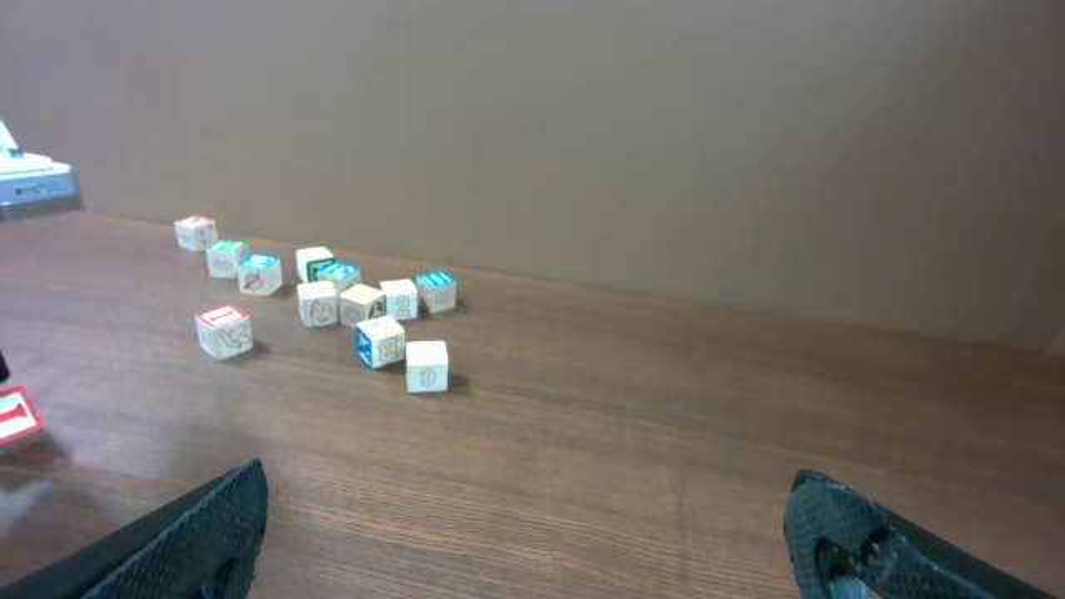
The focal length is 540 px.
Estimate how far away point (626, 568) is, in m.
0.294
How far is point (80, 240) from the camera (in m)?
0.600
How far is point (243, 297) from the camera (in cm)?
52.1
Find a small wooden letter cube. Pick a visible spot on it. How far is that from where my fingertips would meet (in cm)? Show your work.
Where the fingertips would meet: pixel (526, 496), depth ≈ 9.5 cm
Small wooden letter cube: pixel (363, 298), depth ≈ 48.2 cm
Forward = object depth − fingertip depth = 48.2 − 9.5 = 38.7 cm
Right of the fingertips ≈ -14.6 cm
Down from the fingertips ≈ -3.5 cm
Distance = √(forward² + right² + down²) = √(38.7² + (-14.6)² + (-3.5)²) = 41.5 cm
